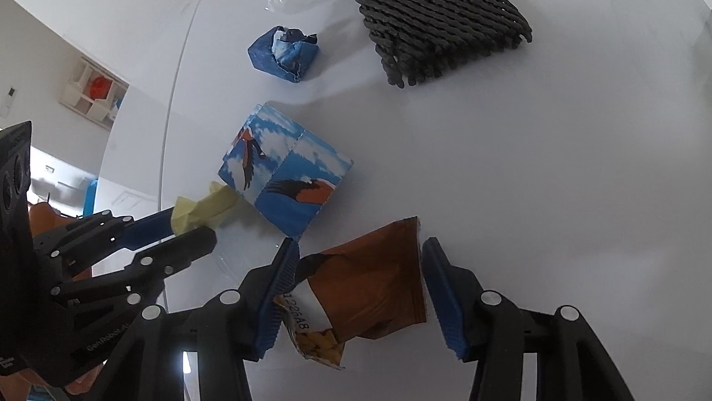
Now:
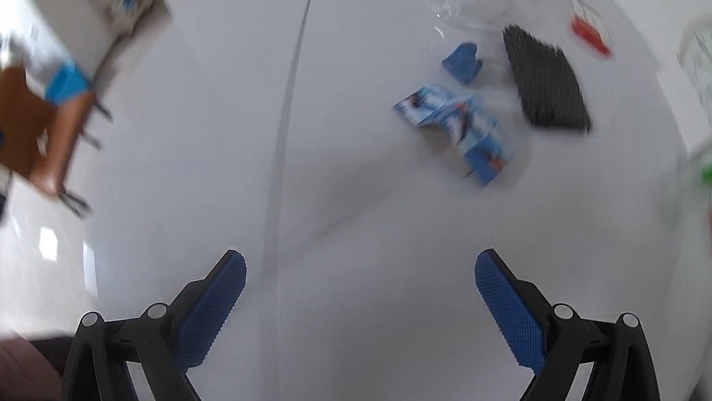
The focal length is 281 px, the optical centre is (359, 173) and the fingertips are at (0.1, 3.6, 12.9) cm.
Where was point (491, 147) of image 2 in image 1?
[294, 176]
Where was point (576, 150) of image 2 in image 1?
[506, 78]
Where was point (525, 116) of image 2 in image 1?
[396, 75]
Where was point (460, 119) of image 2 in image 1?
[243, 156]
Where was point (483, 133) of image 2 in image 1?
[279, 158]
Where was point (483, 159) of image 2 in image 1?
[286, 198]
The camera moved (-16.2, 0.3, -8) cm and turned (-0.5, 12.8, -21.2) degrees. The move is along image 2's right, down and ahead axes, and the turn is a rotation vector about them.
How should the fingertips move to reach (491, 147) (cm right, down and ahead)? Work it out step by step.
Same point in image 1: (294, 176)
Lens distortion: small
Without the rotation = (294, 176) rotated by (0.5, -12.8, 21.2) degrees = (229, 136)
Shift in x = 229 − 491 = -262 px
Pixels from centre = 229 − 359 = -130 px
Depth = (focal length × move right − pixels from centre × move ahead) / shift = (281 × (-16.2) − (-130) × (-8)) / (-262) = (-4552.2 − 1040) / (-262) = -5592.2 / (-262) = 21.3 cm
Right of the camera ≈ 10.9 cm
Down from the camera ≈ -2.2 cm
Offset = (right, down, depth) − fingertips = (10.9, -2.2, 21.3) − (0.1, 3.6, 12.9) = (10.8, -5.8, 8.4) cm
Is that point where the fingertips would close? no
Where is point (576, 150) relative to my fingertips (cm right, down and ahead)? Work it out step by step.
Same point in image 1: (506, 78)
Lens distortion: too large to triangulate
Depth by eye ≈ 23.3 cm
Right of the camera ≈ 23.2 cm
Down from the camera ≈ -2.5 cm
Offset = (right, down, depth) − fingertips = (23.2, -2.5, 23.3) − (0.1, 3.6, 12.9) = (23.1, -6.1, 10.4) cm
Is that point where the fingertips would close? no
